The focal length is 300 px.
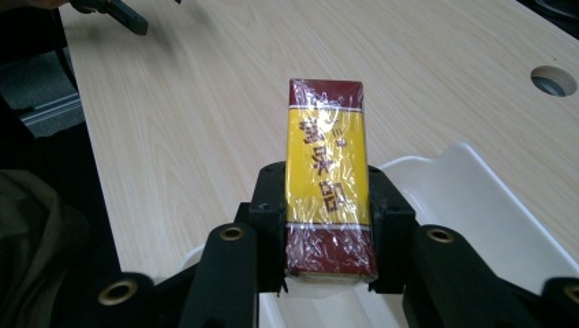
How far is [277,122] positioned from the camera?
0.34 m

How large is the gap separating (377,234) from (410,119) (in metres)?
0.29

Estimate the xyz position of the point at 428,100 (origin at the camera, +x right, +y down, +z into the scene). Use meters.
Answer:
(0.161, -0.074, 0.343)

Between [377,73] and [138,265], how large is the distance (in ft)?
1.10

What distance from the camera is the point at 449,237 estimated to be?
0.07 m

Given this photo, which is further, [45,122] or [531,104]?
[45,122]

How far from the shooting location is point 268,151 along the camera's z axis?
1.059 ft

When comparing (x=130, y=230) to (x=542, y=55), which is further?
(x=542, y=55)

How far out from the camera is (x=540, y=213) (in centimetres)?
27.4

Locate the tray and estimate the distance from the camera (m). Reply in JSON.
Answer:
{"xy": [479, 205], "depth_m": 0.217}

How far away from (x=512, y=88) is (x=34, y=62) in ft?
5.73

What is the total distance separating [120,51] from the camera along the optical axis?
16.31 inches

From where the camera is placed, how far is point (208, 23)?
0.43 m

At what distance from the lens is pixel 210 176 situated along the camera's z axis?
0.31 m

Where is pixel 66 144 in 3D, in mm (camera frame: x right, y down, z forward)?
(-352, -31, 465)

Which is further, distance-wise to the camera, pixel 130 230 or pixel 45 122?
pixel 45 122

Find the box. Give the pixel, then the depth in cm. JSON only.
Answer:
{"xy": [325, 185], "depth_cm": 8.4}

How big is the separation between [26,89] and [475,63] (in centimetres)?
161.7

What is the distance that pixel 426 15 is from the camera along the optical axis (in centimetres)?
41.3
